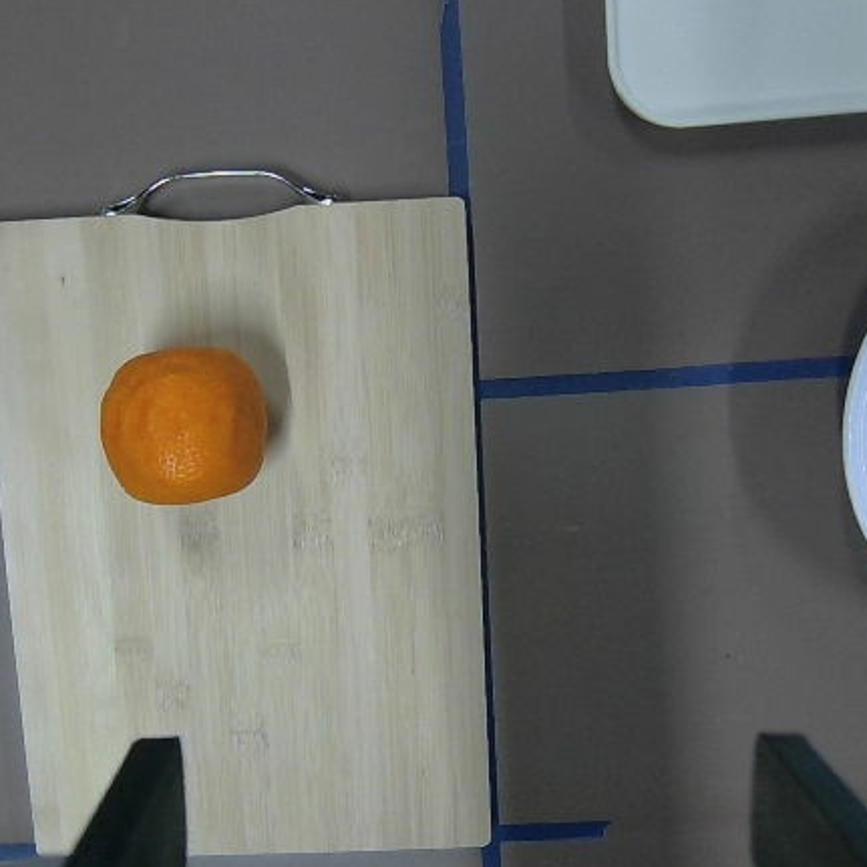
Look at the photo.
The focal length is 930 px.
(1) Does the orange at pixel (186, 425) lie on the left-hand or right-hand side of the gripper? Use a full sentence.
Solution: Relative to my fingers, the orange at pixel (186, 425) is on my left.
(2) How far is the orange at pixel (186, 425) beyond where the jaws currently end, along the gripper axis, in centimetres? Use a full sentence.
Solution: Counting only the direction the gripper points, the orange at pixel (186, 425) is ahead of the jaw tips by 23.7 cm.
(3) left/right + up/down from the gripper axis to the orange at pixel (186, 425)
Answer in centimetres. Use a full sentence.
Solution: The sideways and vertical offset from the gripper's axis to the orange at pixel (186, 425) is 9.9 cm to the left and 3.1 cm up.
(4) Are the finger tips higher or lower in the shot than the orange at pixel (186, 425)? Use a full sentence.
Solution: In the shot, the finger tips appear lower than the orange at pixel (186, 425).
